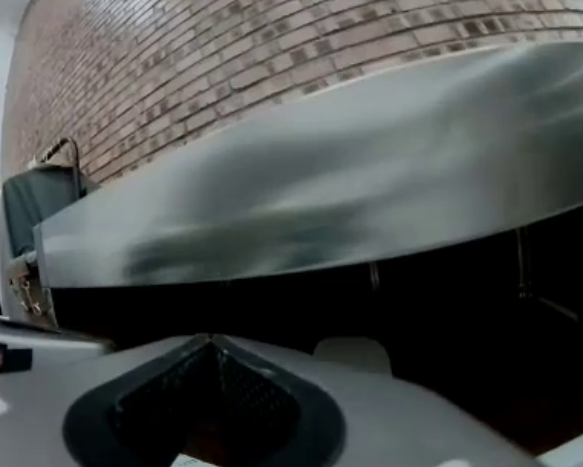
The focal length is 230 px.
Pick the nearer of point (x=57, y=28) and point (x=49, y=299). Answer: Point (x=49, y=299).
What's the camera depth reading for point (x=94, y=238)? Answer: 14.3 cm.
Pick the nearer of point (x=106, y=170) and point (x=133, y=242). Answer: Point (x=133, y=242).
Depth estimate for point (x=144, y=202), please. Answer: 12.6 cm.
